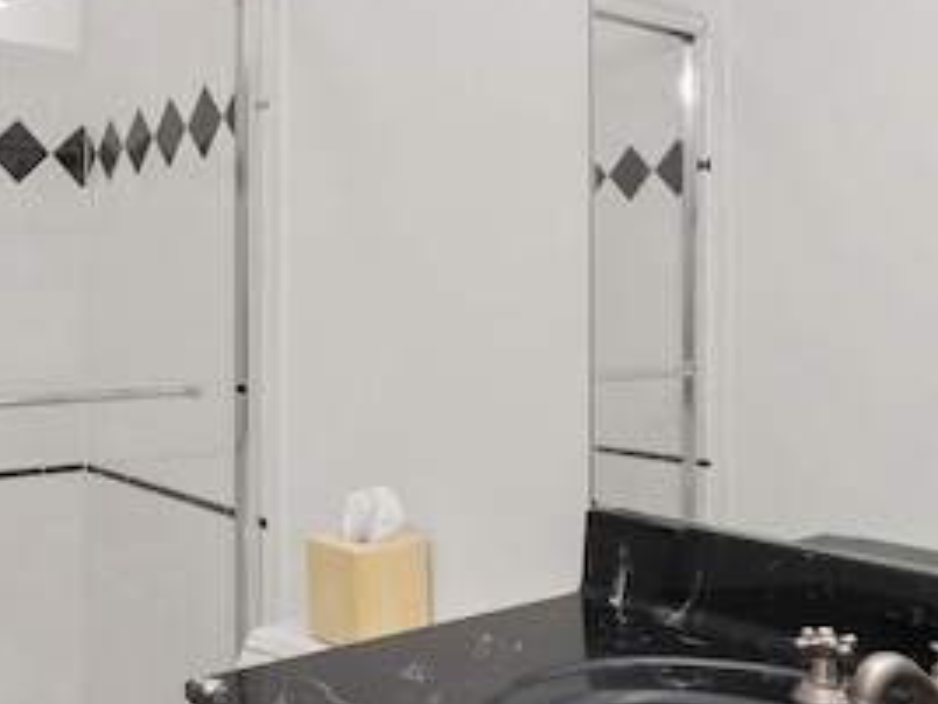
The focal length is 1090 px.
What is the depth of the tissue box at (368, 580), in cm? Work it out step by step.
Opposite edges: (306, 587), (432, 587)
Real size ≈ 18.6 cm
Size in the image = 432 - 306 = 126 px
Depth = focal length · real size / size in the image = 1090 · 18.6 / 126 = 160.9 cm
